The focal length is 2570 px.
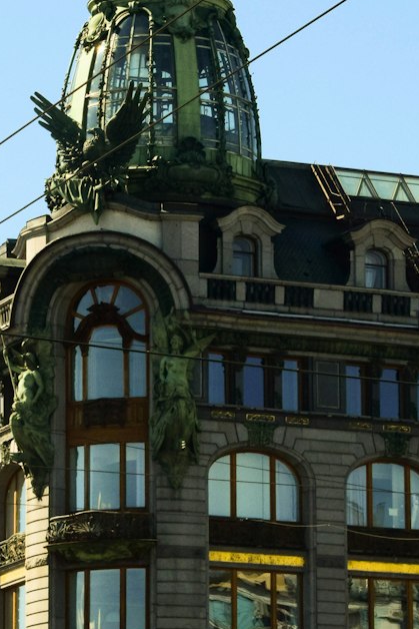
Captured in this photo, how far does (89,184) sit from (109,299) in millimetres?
3330

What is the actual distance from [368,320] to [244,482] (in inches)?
236

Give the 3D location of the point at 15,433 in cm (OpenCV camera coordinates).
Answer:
(-549, 335, 7258)

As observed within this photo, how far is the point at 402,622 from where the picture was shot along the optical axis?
74.1 meters

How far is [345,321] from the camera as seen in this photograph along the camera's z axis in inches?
2905

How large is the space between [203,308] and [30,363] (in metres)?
5.19

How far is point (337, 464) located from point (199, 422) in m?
4.52

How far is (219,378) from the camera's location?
72.9m

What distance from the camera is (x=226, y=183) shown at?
3129 inches

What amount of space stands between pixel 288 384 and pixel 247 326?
2.38 meters

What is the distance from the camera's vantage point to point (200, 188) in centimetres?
7913

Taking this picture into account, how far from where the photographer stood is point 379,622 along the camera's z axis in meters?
73.8

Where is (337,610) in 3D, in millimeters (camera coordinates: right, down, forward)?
(3613, 8346, 72723)

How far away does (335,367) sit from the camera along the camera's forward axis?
7421 cm

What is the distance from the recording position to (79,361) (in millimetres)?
73222

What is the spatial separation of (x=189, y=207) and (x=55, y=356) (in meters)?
5.72

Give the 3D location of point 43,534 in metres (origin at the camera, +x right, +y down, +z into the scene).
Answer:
(-4.69, 6.20, 72.46)

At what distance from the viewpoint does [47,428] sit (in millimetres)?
72740
